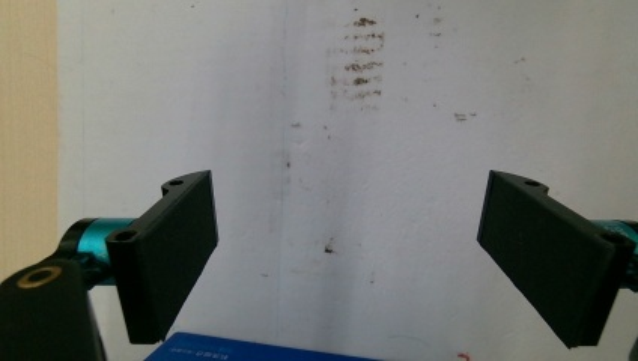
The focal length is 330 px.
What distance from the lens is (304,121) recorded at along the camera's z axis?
261 mm

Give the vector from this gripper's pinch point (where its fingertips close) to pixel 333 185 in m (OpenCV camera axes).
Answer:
(0.002, -0.003, 0.148)

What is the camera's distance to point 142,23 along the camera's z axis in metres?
0.273

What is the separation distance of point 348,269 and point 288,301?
0.187 ft

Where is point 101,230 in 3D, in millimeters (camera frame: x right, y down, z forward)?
(-51, 12, 76)

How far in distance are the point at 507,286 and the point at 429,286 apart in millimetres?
59

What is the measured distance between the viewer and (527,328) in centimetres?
25.1

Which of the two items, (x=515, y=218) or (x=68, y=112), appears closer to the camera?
(x=515, y=218)

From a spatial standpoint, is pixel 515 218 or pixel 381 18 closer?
pixel 515 218

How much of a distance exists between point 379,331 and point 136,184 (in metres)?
0.240

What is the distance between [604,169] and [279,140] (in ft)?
0.805

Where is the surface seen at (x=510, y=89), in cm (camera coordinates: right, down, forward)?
(14.4, -6.8, 24.4)

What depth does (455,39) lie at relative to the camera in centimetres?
24.6

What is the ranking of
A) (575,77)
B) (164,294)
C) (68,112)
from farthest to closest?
1. (68,112)
2. (575,77)
3. (164,294)

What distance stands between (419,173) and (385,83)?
7.5 cm

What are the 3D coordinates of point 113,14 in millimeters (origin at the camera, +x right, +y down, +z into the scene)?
(-175, -142, 276)

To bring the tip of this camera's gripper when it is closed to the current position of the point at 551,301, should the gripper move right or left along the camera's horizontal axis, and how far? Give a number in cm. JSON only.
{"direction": "right", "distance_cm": 4.5}

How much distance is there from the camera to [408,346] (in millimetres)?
261

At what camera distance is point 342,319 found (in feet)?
0.873

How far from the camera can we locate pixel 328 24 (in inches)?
10.07

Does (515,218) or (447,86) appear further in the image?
(447,86)

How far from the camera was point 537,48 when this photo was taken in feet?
0.788

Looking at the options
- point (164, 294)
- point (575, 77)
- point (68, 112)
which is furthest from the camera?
point (68, 112)

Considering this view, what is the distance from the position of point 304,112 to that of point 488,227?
0.183 m

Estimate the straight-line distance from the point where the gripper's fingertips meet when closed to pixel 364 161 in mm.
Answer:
148

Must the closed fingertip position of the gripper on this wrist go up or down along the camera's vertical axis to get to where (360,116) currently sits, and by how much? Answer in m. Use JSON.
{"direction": "up", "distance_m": 0.058}

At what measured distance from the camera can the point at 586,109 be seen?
0.783 feet
